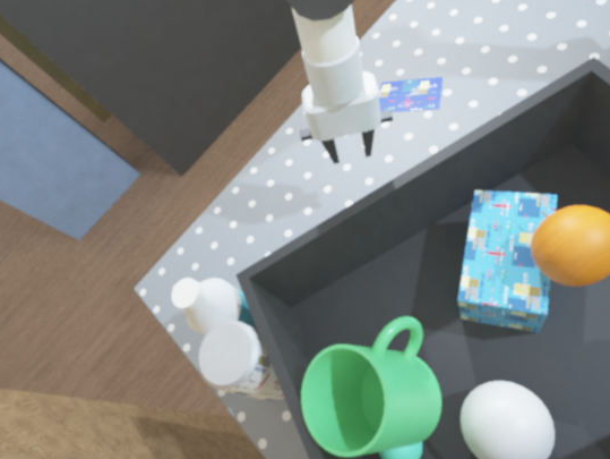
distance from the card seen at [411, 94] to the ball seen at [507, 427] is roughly 43.6 cm
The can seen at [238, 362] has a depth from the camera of 41.7 cm.
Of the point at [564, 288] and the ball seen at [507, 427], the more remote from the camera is the point at [564, 288].
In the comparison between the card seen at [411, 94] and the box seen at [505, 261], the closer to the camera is the box.
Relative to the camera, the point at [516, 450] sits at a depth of 35.9 cm.
